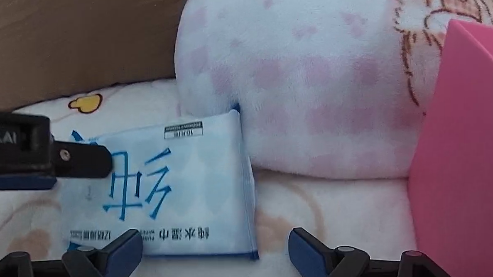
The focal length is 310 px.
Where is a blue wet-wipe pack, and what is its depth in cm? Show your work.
Position in the image: (176, 185)
Edge pixels: (154, 126), (159, 256)
Span in the image = sqrt((159 - 154)^2 + (256 - 126)^2) = 130 px
Physical span: about 6.9 cm
Distance = focal length * physical span / span in the image = 310 * 6.9 / 130 = 16.5 cm
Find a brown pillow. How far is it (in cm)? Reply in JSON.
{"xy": [52, 2], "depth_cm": 21.9}
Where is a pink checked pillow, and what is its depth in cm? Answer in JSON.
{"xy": [322, 44], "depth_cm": 14.9}
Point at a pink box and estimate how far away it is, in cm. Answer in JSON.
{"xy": [467, 168], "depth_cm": 8.8}
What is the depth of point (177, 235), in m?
0.155
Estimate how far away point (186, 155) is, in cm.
15.9
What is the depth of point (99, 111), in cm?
25.9
